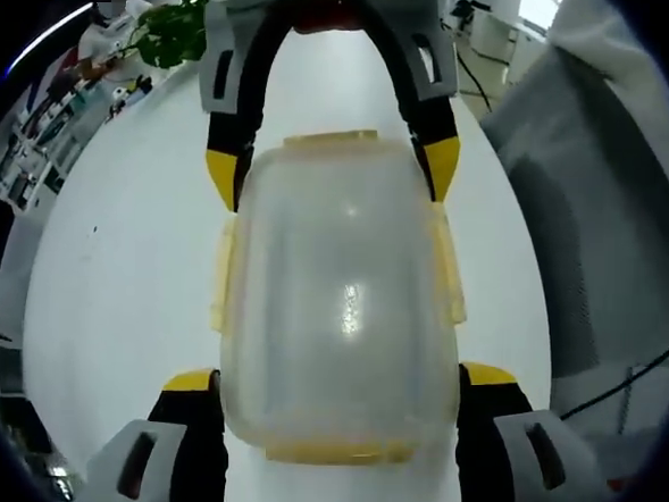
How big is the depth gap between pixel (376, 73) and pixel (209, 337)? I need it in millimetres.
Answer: 146 millimeters
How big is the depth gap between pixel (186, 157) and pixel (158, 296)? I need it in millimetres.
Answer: 81 millimeters
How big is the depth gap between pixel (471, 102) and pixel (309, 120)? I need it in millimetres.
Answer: 1245 millimeters
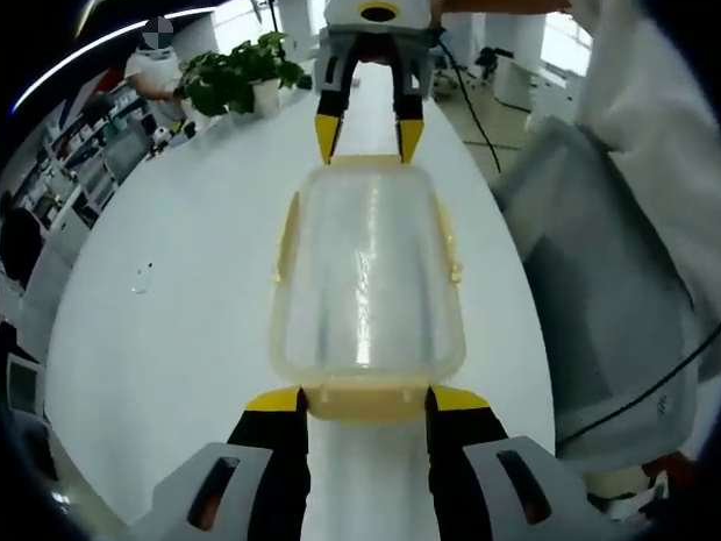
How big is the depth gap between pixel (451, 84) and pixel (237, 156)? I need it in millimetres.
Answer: 2513 millimeters
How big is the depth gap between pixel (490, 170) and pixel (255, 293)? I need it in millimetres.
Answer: 1371 millimeters
